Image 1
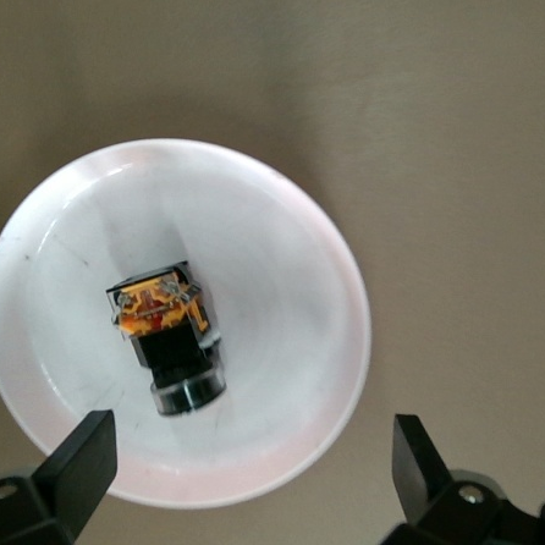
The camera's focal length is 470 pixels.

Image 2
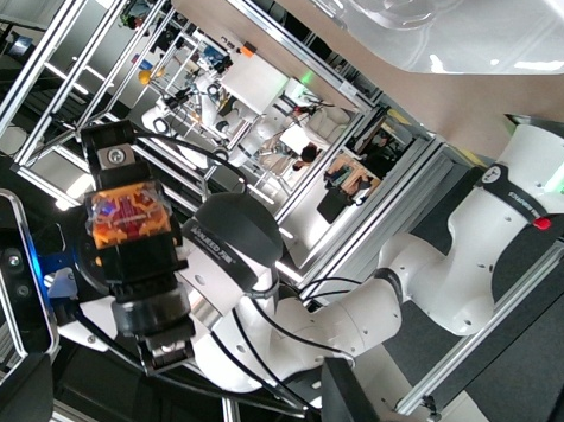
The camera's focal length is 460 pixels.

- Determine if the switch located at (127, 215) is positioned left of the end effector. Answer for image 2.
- Yes
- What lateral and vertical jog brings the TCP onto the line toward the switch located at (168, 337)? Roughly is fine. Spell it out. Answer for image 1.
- Four centimetres to the left, then two centimetres up
